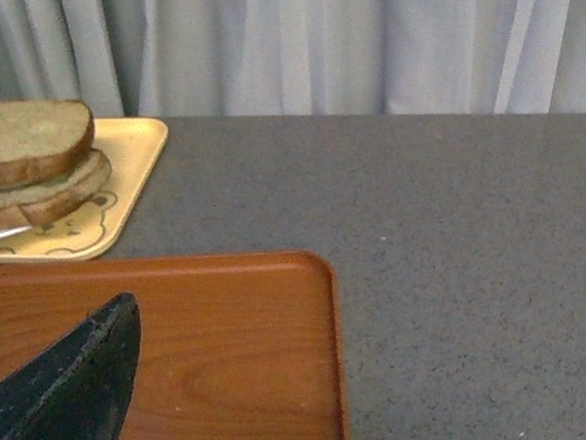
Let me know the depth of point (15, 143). It's 0.498 m away.
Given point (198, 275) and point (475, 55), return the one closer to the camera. Point (198, 275) is closest.
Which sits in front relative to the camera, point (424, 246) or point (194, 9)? Point (424, 246) is in front.
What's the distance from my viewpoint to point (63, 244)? About 0.510 m.
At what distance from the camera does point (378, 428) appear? Its depth is about 0.356 m.
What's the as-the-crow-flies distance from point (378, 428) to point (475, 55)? Best guess: 0.408 m.
